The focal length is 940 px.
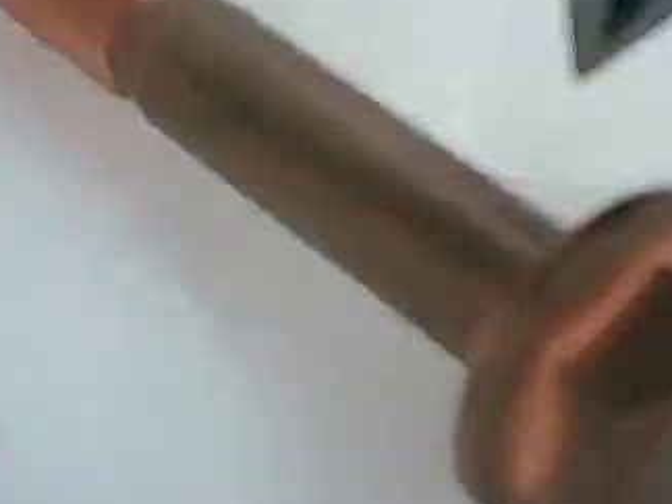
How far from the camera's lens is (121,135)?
127 millimetres

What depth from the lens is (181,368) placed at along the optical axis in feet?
0.474

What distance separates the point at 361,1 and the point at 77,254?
0.053 m

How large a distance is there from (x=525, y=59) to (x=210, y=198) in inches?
1.84

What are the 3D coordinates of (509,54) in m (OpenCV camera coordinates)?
(0.023, -0.026, 0.130)

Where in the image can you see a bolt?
(353,189)

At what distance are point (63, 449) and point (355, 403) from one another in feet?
0.156

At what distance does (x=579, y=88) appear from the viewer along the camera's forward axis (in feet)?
0.436

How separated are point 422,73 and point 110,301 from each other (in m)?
0.055

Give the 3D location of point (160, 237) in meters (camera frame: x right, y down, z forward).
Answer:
(-0.025, -0.002, 0.134)

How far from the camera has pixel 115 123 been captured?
0.412ft

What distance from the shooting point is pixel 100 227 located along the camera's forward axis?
132mm

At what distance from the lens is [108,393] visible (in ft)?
0.475

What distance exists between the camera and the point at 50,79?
0.397 feet

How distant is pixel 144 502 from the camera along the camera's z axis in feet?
0.510
